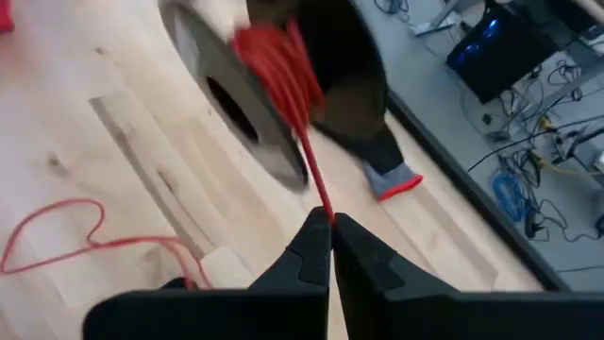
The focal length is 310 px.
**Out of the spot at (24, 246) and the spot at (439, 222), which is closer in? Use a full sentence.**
Out of the spot at (24, 246) and the spot at (439, 222), closest to the camera is the spot at (24, 246).

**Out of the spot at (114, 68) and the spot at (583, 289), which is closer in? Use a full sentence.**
Out of the spot at (114, 68) and the spot at (583, 289), closest to the camera is the spot at (114, 68).

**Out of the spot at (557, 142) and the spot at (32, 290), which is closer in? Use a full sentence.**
Out of the spot at (557, 142) and the spot at (32, 290), closest to the camera is the spot at (32, 290).

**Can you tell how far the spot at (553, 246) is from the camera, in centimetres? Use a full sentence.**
Along the camera's viewing axis, the spot at (553, 246) is 171.4 cm out.

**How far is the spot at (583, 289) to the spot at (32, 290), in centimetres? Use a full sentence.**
The actual distance between the spot at (583, 289) and the spot at (32, 290) is close to 229.2 cm.

